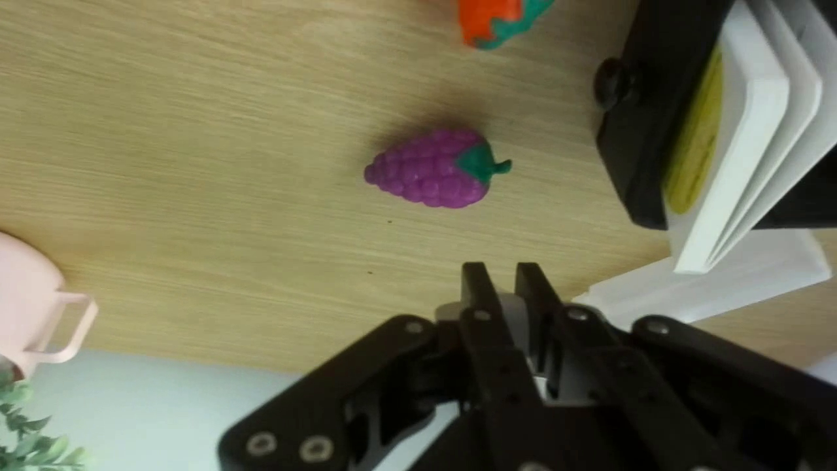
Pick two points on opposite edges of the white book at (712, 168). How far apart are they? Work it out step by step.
Real span ≈ 9.0 cm
Endpoints: (674, 261), (766, 39)
Apparent span = √((766 - 674)² + (261 - 39)²) = 240 px
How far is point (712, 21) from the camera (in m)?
0.174
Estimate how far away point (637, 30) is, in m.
0.232
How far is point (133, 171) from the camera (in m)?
0.316
